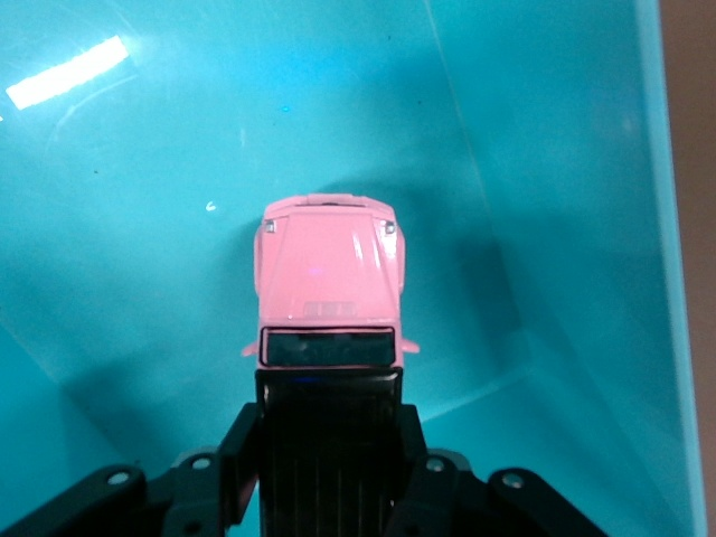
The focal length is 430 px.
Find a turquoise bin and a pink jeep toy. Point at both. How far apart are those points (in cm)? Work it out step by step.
Turquoise bin: at (506, 122), depth ≈ 15.3 cm
Pink jeep toy: at (329, 251), depth ≈ 14.7 cm
Difference across the image ≈ 7.8 cm
Depth difference = 15.3 - 14.7 = 0.6 cm
Total distance = √(difference across the image² + depth difference²) = √(7.8² + 0.6²) = 7.8 cm
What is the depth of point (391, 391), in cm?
14.2
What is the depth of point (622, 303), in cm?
13.4
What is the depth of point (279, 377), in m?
0.138
